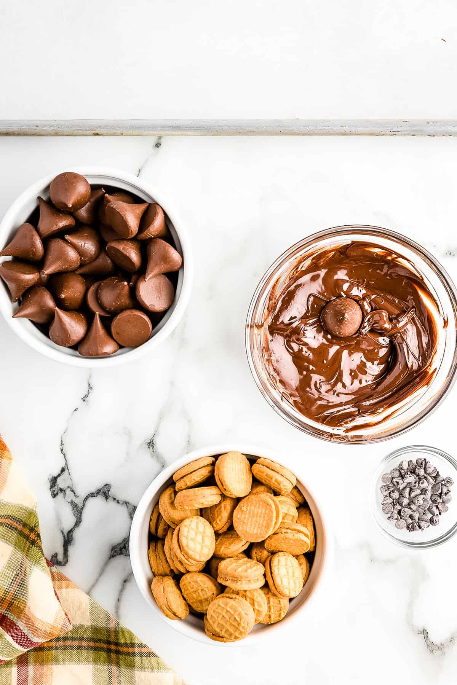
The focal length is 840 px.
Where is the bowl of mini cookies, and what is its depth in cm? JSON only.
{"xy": [228, 544], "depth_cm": 45.8}
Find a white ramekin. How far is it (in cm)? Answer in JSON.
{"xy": [192, 621], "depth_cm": 45.8}
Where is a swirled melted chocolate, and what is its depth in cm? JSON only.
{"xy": [360, 355], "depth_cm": 46.3}
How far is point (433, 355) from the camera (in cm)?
46.9
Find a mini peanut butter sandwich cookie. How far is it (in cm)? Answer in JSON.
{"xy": [229, 618], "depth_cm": 43.4}
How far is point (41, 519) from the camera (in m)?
0.499
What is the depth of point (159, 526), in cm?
46.6
